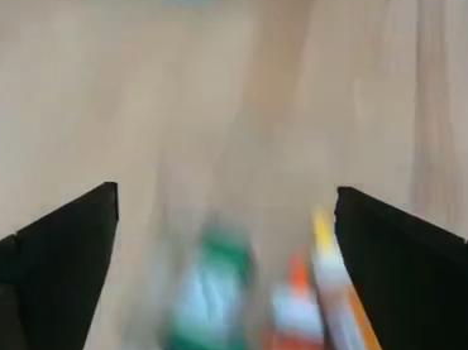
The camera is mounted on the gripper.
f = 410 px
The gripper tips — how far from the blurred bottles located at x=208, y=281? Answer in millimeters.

It's 176 millimeters.

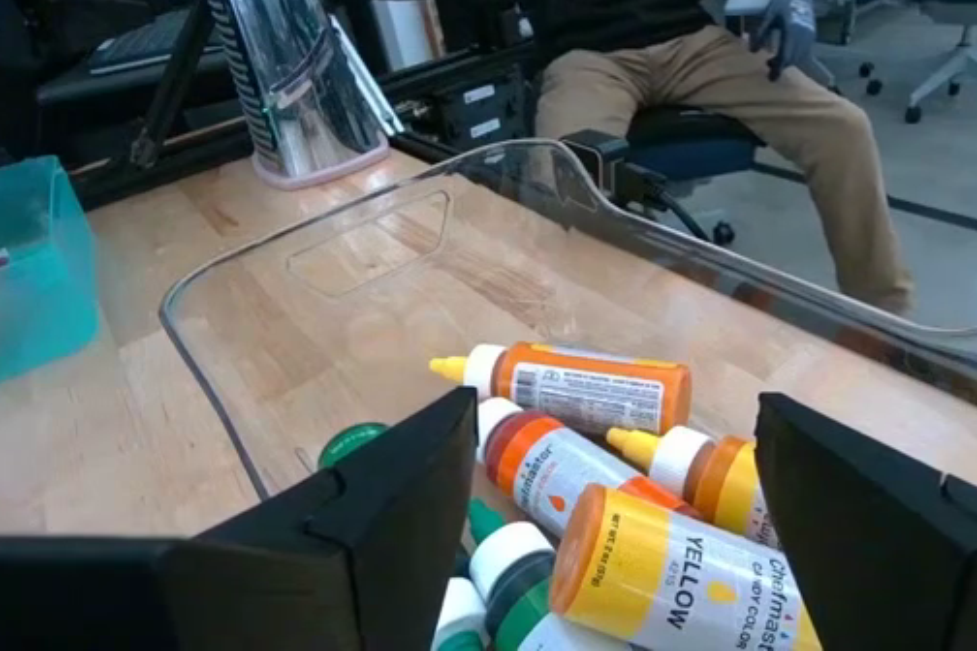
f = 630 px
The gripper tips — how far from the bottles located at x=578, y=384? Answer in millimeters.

It's 160 millimeters.

